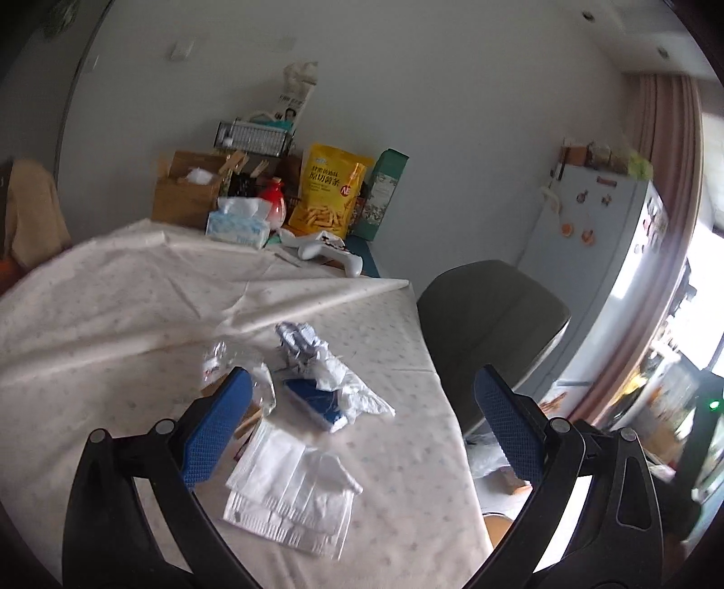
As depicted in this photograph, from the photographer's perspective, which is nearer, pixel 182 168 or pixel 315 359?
pixel 315 359

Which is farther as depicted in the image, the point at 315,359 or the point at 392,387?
the point at 392,387

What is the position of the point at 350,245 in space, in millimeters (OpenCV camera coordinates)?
(-38, -147, 902)

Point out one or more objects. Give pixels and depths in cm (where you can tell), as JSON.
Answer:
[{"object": "yellow snack bag", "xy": [327, 194], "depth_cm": 81.3}, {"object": "white game controller", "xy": [327, 249], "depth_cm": 63.8}, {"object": "crushed clear plastic bottle", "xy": [222, 359]}, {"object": "table", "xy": [113, 317]}, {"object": "tissue box", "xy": [238, 222], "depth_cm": 55.5}, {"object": "small blue packet", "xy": [316, 400], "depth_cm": 25.8}]

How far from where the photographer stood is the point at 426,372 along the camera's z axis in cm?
40.5

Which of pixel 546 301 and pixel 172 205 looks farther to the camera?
pixel 546 301

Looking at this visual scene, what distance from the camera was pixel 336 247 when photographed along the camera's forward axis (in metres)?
0.65

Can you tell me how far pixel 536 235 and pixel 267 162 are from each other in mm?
1175

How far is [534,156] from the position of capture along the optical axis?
0.99 m

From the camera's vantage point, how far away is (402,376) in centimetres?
37.7

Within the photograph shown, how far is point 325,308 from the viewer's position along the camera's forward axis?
46.4 centimetres

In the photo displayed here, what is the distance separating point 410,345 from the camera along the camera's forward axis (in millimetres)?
466

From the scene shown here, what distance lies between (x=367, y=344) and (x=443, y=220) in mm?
846

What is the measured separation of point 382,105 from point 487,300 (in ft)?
2.62

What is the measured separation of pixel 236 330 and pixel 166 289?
0.466ft

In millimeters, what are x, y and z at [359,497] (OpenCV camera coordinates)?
(-2, 181, 194)

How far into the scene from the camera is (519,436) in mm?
68

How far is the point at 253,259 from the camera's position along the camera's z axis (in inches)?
21.26
